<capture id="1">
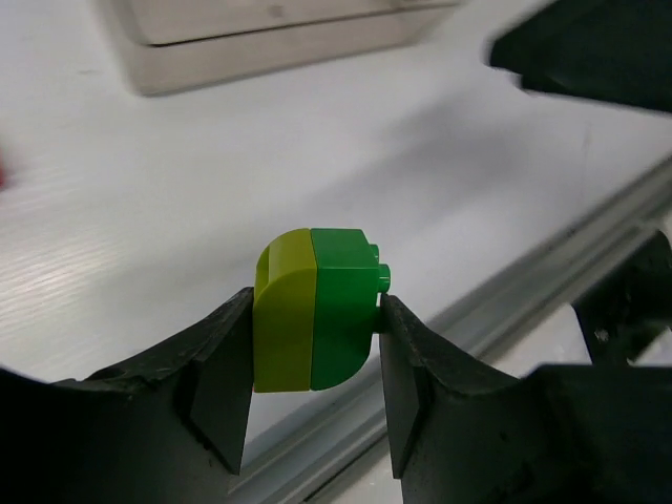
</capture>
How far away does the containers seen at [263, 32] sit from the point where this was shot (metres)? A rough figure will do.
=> 0.28 m
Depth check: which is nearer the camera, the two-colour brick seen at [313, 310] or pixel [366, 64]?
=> the two-colour brick seen at [313, 310]
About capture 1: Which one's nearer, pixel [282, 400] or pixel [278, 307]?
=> pixel [278, 307]
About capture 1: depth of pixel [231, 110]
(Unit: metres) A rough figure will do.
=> 0.26 m
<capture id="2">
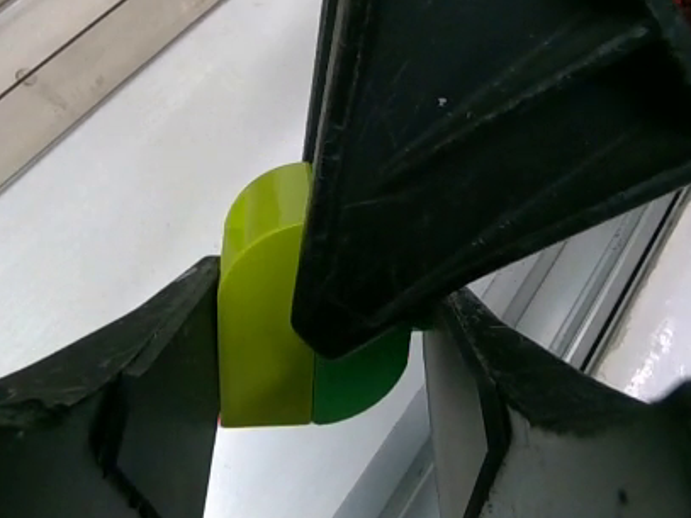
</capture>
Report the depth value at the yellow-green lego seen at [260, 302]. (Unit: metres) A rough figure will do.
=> 0.13 m
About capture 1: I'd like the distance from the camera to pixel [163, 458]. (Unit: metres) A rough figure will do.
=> 0.07 m
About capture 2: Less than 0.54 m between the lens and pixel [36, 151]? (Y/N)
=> Y
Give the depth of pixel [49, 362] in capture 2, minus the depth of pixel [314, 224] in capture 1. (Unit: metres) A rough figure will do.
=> -0.20 m
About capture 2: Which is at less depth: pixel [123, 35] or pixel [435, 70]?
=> pixel [435, 70]
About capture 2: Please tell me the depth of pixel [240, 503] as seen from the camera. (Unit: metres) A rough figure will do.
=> 0.30 m
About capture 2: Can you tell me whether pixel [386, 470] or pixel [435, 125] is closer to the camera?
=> pixel [435, 125]
